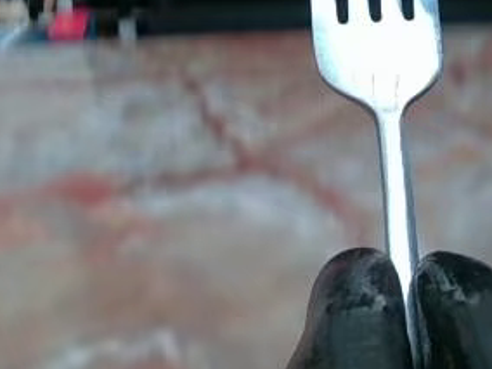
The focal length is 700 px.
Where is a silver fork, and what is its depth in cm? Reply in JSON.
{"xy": [380, 61], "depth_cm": 12.5}
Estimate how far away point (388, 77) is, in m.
0.124
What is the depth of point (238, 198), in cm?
46.5
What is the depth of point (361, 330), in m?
0.074
